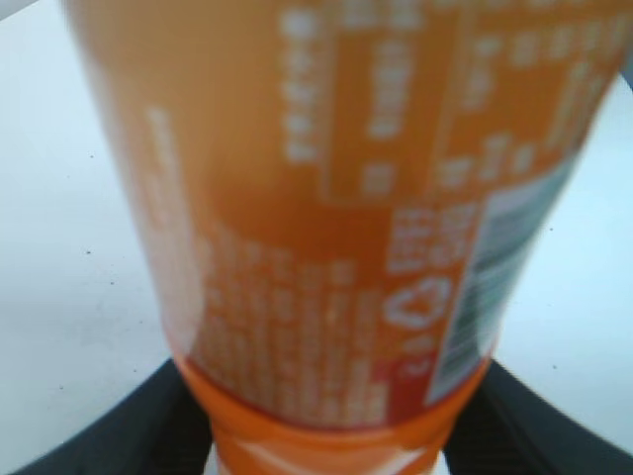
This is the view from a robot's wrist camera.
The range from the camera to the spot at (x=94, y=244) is 9.1 inches.
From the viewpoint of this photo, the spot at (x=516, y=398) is 3.4 inches away.
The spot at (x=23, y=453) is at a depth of 6.4 inches.
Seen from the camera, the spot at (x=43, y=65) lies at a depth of 13.4 inches.
